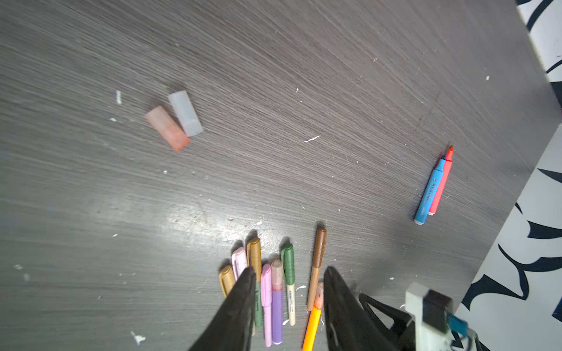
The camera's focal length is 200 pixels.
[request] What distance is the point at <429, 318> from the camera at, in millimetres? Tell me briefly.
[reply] It's about 243 mm away.
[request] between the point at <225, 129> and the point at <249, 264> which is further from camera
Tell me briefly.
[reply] Looks like the point at <249, 264>.
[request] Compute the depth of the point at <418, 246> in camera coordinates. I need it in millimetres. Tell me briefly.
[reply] I'd estimate 400 mm.
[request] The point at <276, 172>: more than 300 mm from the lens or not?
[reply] No.
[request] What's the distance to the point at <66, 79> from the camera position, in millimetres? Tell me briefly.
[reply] Roughly 148 mm.
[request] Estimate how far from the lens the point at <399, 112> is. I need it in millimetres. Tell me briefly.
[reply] I'd say 286 mm.
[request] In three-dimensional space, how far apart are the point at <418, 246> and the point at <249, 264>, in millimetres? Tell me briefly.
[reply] About 354 mm apart.
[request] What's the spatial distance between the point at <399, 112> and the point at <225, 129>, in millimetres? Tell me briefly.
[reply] My estimate is 246 mm.
